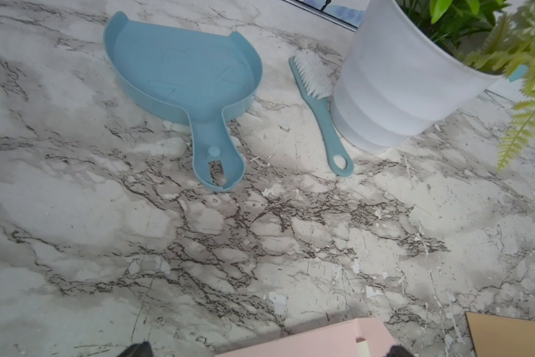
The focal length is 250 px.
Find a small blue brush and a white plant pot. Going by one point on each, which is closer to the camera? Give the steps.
Small blue brush: pixel (305, 63), depth ≈ 29.5 cm
White plant pot: pixel (403, 84), depth ≈ 19.6 cm
Compare the depths: 19.6 < 29.5
Answer: white plant pot
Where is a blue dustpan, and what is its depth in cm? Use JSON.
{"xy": [188, 74], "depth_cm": 23.6}
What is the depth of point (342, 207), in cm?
24.3
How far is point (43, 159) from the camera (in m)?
0.177
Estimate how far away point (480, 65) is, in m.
0.184
